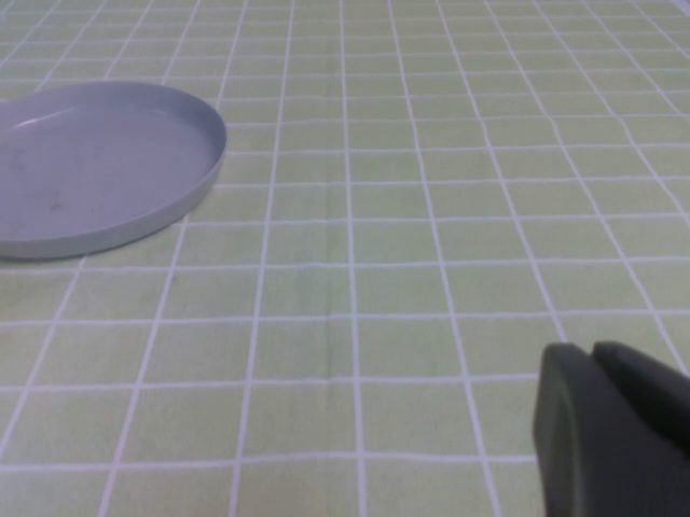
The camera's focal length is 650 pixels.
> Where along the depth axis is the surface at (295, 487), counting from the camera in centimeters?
Approx. 27.0 cm
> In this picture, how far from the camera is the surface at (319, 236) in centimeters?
Approx. 39.9 cm
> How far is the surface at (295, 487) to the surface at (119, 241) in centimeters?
Approx. 19.3 cm
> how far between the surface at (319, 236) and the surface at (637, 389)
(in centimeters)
Approx. 31.0 cm
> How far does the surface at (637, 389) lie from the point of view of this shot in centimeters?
Approx. 9.7 cm
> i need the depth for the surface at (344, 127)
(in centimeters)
Approx. 50.4 cm
